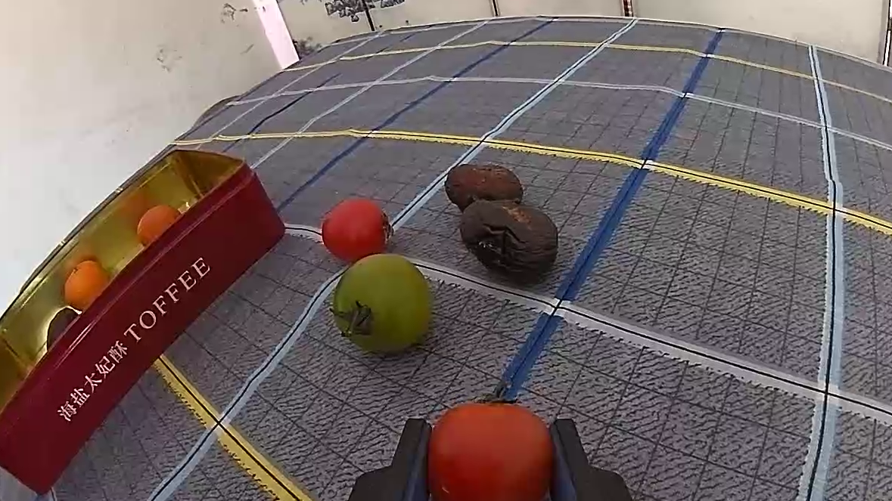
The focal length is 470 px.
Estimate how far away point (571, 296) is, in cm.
17.6
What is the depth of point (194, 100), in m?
1.395
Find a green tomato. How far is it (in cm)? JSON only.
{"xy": [380, 301], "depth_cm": 15.5}
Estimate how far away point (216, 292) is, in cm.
22.9
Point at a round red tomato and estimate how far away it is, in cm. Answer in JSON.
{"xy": [489, 450], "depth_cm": 10.3}
